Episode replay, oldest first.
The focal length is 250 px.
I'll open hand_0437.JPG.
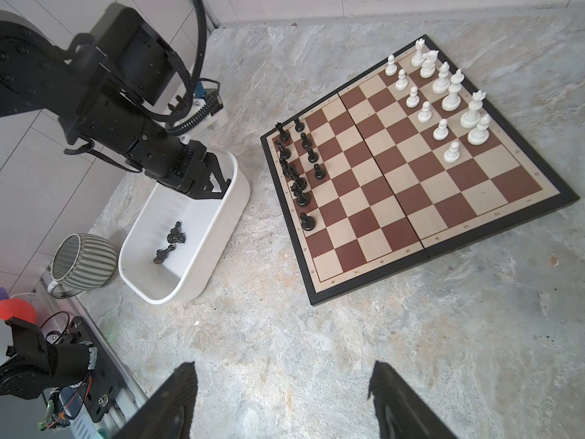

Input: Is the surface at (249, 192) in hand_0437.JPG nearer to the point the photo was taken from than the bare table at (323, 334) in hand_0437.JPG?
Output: nope
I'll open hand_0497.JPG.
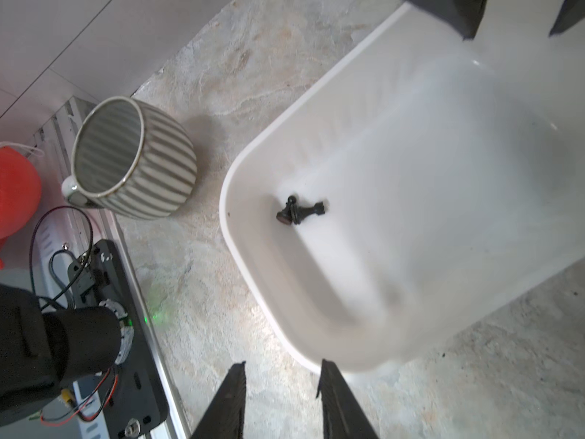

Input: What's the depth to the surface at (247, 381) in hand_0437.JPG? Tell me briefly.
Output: It's about 316 millimetres away.
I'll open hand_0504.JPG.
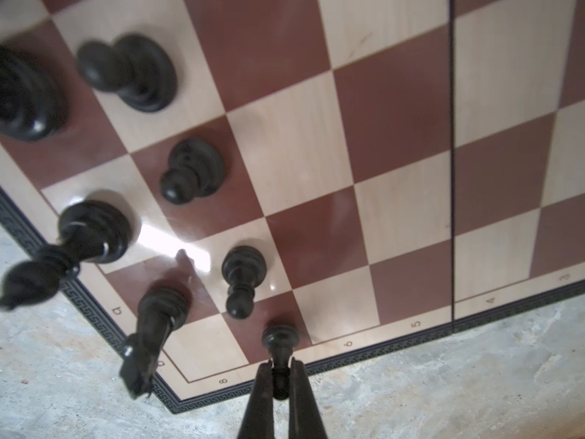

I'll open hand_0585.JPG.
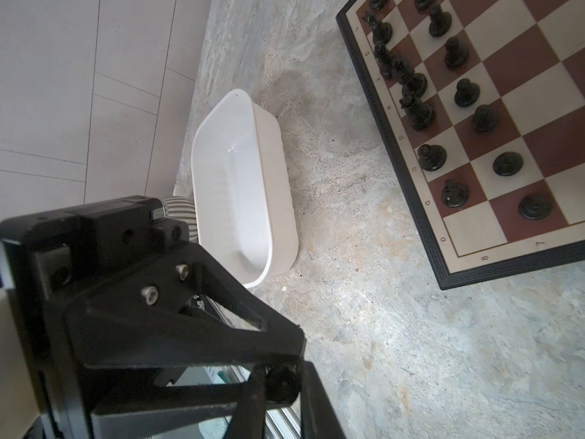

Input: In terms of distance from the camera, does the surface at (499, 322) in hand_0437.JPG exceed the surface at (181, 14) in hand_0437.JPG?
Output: nope
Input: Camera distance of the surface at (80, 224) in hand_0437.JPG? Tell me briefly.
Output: It's about 613 millimetres away.
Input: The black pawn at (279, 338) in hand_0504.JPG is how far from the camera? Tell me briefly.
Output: About 97 millimetres from the camera.
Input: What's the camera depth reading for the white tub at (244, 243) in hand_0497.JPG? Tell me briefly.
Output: I'd say 180 millimetres.
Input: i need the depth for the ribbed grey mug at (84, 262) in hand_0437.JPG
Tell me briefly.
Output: Around 431 millimetres.
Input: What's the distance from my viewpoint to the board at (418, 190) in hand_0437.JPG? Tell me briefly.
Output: Depth: 314 millimetres.
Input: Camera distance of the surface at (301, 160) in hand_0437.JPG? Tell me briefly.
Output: 397 millimetres.
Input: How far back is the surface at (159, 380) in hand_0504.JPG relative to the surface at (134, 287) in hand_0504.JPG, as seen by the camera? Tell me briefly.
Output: The surface at (159, 380) in hand_0504.JPG sits 20 millimetres further back.
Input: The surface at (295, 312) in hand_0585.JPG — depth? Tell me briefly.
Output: Its depth is about 332 millimetres.
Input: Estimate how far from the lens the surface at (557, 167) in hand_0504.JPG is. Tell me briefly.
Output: Looks like 88 millimetres.
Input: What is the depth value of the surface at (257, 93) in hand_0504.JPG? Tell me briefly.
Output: Its depth is about 70 millimetres.
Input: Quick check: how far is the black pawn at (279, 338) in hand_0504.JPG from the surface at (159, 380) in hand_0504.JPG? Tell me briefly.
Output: approx 64 millimetres
